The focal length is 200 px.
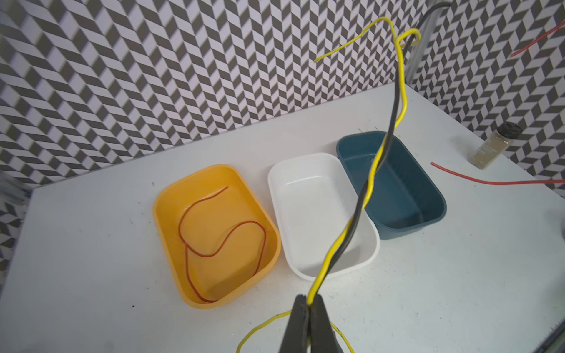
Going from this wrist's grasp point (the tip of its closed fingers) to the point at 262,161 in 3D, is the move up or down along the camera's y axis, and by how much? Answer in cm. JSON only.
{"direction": "up", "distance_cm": 13.0}

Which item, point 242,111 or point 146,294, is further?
point 242,111

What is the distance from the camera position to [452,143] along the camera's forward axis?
0.602m

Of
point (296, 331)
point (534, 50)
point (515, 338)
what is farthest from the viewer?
point (534, 50)

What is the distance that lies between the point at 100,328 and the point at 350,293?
40.1cm

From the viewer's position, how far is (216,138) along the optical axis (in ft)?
1.894

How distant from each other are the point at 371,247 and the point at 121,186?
563 millimetres

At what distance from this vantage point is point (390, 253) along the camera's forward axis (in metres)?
0.400

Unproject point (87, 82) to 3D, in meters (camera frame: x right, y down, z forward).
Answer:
(-0.421, -0.203, 0.386)

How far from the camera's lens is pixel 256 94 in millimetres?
565

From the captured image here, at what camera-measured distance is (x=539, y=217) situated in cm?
46.3

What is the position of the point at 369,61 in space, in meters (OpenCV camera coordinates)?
(0.217, -0.416, 0.663)

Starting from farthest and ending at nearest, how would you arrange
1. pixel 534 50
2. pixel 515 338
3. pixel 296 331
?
pixel 534 50, pixel 515 338, pixel 296 331

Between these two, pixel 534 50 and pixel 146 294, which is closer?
pixel 146 294

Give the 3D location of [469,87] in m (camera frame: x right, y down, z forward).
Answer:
(0.512, -0.316, 0.619)

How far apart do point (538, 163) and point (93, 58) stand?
1032mm

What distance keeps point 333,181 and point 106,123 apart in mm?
533

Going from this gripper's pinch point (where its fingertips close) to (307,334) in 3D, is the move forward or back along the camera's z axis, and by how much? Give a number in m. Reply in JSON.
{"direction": "back", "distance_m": 0.022}

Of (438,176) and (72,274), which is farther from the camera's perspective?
(438,176)

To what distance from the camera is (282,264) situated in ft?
1.240

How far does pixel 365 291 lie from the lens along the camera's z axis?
35.7 cm

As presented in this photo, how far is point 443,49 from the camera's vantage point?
65.4cm

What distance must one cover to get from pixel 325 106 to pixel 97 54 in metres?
0.565

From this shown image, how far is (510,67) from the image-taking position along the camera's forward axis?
0.520 metres

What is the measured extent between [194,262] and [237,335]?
0.475 feet

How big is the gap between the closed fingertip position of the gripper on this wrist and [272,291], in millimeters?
282

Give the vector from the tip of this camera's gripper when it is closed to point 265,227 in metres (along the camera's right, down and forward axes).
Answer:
(-0.078, 0.014, 0.309)
